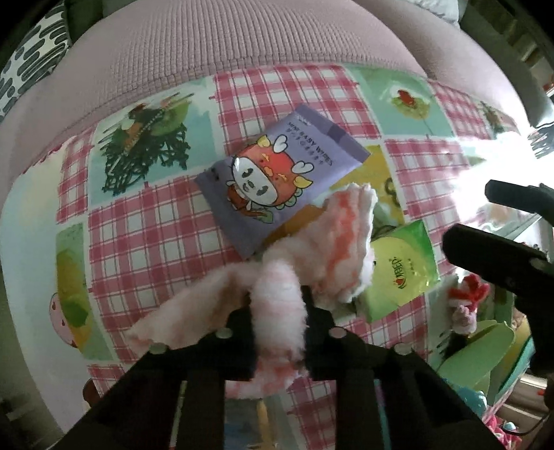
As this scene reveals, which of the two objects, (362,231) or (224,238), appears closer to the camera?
(362,231)

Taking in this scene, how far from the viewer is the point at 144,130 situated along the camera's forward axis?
13.8 cm

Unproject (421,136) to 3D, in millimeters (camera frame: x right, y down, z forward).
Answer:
(135, -85, 159)

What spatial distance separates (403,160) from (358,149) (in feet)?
0.178

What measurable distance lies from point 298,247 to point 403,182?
0.106m

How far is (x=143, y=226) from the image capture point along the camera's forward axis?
0.126 meters

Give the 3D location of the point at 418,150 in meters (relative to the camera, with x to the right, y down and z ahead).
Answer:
(0.126, -0.068, 0.155)

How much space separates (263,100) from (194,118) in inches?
2.13

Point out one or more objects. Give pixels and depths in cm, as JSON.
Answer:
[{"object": "fluffy pink cloth", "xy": [278, 276], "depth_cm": 9.1}, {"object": "green tissue pack", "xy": [401, 270], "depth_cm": 11.3}]

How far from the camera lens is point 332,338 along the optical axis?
7.1cm

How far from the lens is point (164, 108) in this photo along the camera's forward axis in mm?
143

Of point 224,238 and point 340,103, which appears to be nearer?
point 224,238

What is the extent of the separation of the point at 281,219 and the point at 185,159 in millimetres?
80

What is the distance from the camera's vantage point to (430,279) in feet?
0.380

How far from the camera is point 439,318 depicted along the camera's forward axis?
0.133 m

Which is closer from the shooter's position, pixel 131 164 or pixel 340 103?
pixel 131 164

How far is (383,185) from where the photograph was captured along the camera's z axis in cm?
14.6

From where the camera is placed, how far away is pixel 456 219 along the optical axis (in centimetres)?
14.8
